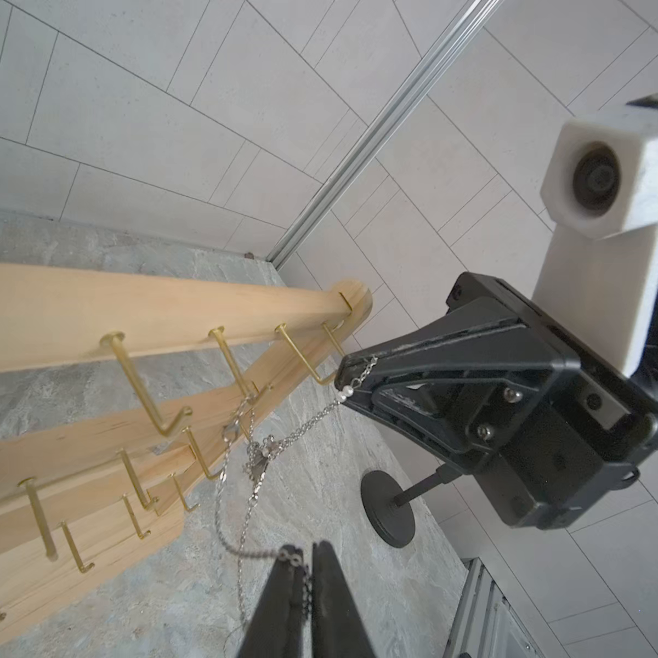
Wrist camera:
> In the picture from the camera on the wrist, what's the up/down difference between the brass hook seen at (x=113, y=339) and the gripper's direction line? No need to be exact. Answer in a sentence.
The up/down offset of the brass hook seen at (x=113, y=339) from the tool axis, in the tool frame, is 4 centimeters up.
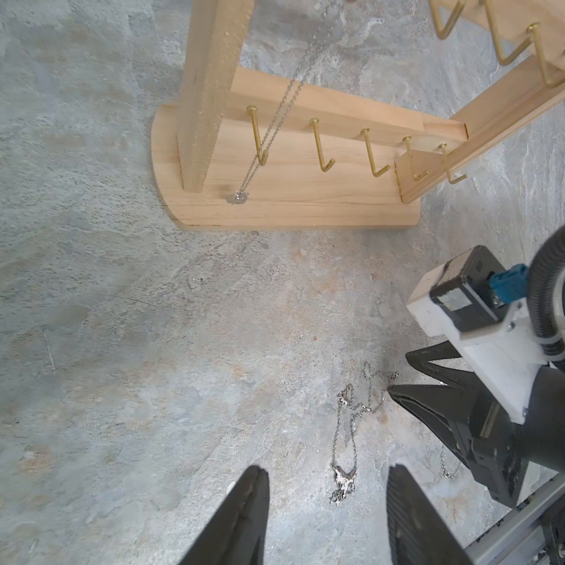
> In the picture from the camera on the wrist, what's the up/down difference between the brass hook seen at (x=314, y=122) and the gripper's direction line? No need to be exact. Answer in a sentence.
The up/down offset of the brass hook seen at (x=314, y=122) from the tool axis, in the tool frame, is 9 centimeters up.
